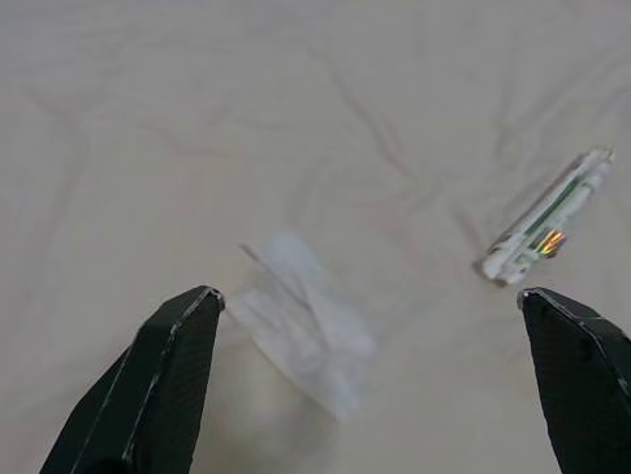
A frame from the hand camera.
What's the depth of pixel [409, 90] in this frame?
about 44.6 cm
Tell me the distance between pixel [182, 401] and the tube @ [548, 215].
about 34.7 cm
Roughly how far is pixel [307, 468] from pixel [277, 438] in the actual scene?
about 2.4 cm
